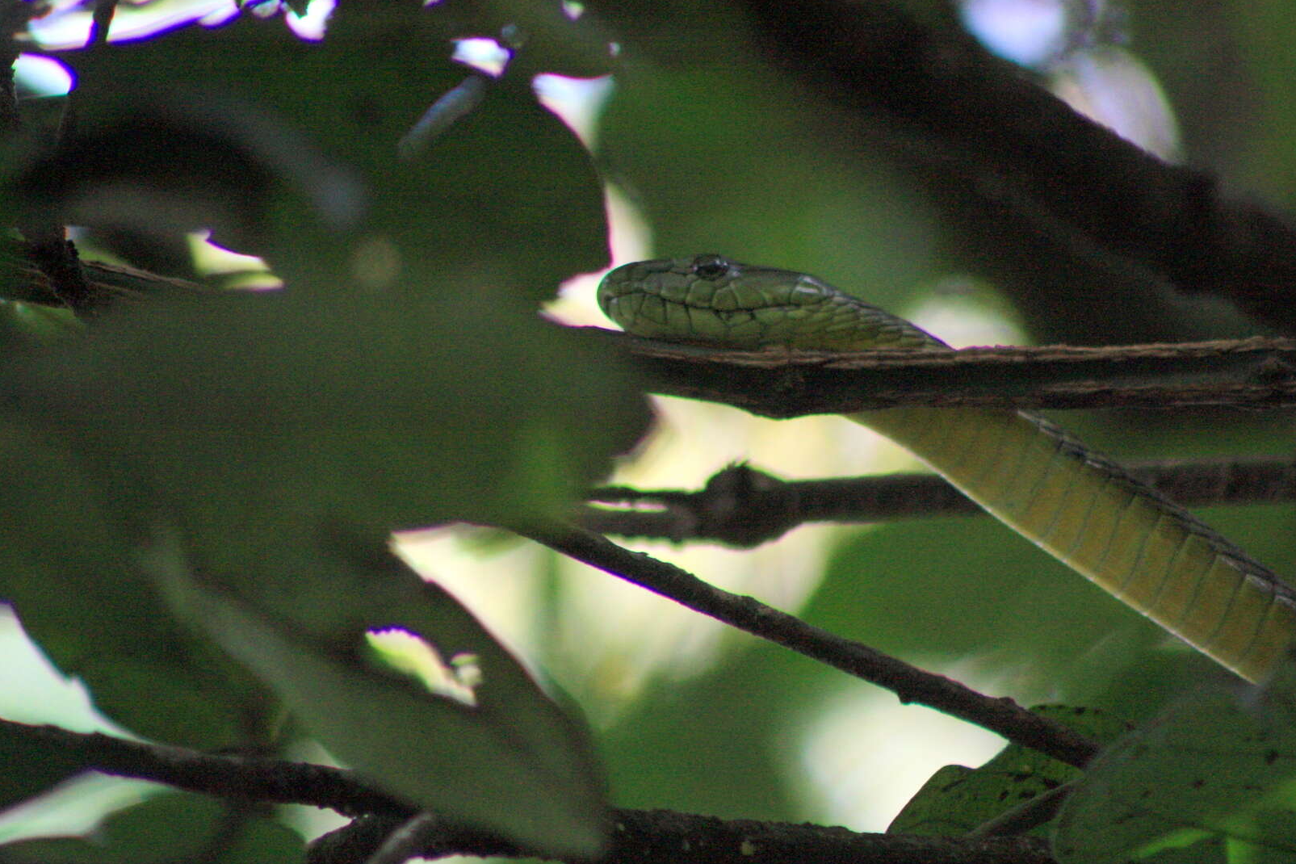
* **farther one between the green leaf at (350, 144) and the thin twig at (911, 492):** The thin twig
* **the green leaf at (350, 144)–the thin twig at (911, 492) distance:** 19.7 cm
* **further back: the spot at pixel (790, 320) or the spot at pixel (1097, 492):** The spot at pixel (790, 320)
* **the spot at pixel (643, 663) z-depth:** 52.7 cm
